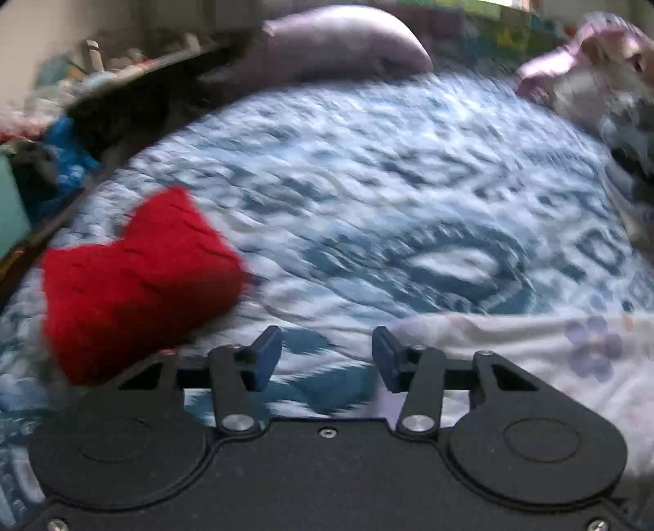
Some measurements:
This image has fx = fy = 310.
<question>Between the point at (562, 322) and the patterned bedspread at (368, 172), how far is it? A rough figure will do. Answer in a sentence.</question>
<answer>A string stretched from the patterned bedspread at (368, 172) to the point at (562, 322) would measure 31 centimetres.</answer>
<question>Which sits closer to the camera, the point at (314, 112) or the patterned bedspread at (368, 172), in this frame? Answer in a sentence.</question>
<answer>Looking at the point at (314, 112) and the patterned bedspread at (368, 172), what sits nearer the lens is the patterned bedspread at (368, 172).</answer>
<question>Is the point at (224, 81) located more distant from the camera compared to the point at (113, 314)?</question>
<answer>yes</answer>
<question>How far does the point at (261, 512) lie from the point of view of this shot? A rough figure will do. Answer in a sentence.</question>
<answer>From where the picture was taken, the point at (261, 512) is about 4 centimetres away.</answer>
<question>Which is nearest the camera out of the point at (368, 371) and the point at (290, 295)? Answer in a sentence.</question>
<answer>Between the point at (368, 371) and the point at (290, 295), the one more in the foreground is the point at (368, 371).</answer>
<question>What depth would a depth sensor at the camera report for the point at (562, 322)? A rough figure will do. Answer in a sentence.</question>
<answer>As far as I can tell, the point at (562, 322) is 20 centimetres from the camera.</answer>
